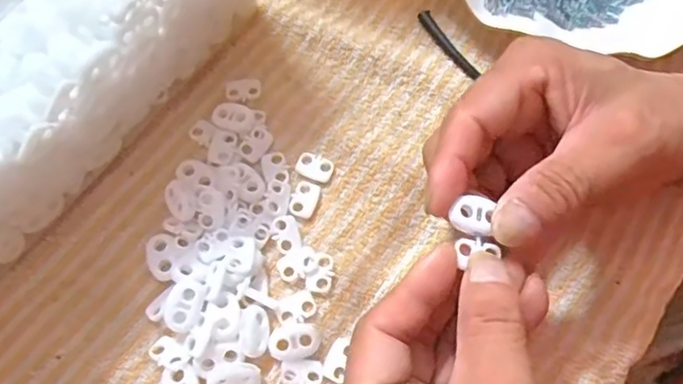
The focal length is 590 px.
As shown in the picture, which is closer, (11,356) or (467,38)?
(11,356)

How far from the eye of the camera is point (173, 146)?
0.297 meters

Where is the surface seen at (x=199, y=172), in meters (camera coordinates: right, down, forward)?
(-0.069, -0.010, 0.287)

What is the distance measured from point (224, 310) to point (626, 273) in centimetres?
18.7

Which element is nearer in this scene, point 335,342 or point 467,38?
point 335,342

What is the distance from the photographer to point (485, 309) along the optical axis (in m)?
0.198

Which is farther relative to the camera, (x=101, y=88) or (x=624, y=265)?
(x=624, y=265)

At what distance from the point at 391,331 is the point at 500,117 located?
9.5 centimetres

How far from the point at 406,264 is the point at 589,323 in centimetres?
8.8

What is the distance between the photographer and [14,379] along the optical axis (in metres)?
0.252

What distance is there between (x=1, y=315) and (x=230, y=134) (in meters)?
0.132

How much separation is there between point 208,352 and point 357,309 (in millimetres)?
68

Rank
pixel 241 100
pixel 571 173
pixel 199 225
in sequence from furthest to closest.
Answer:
pixel 241 100, pixel 199 225, pixel 571 173

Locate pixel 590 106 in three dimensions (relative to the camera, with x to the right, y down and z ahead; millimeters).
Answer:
(98, -34, 232)

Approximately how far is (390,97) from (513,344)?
0.165 metres

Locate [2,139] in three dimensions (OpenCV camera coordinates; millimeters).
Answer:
(-124, -19, 215)

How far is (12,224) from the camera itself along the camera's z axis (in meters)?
0.241

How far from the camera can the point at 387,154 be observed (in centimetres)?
30.1

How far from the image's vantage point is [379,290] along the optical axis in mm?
272

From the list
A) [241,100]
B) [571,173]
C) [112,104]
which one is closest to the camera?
[571,173]

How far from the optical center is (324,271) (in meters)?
0.275

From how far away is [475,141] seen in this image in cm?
23.1

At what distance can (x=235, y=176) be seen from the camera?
28.2cm
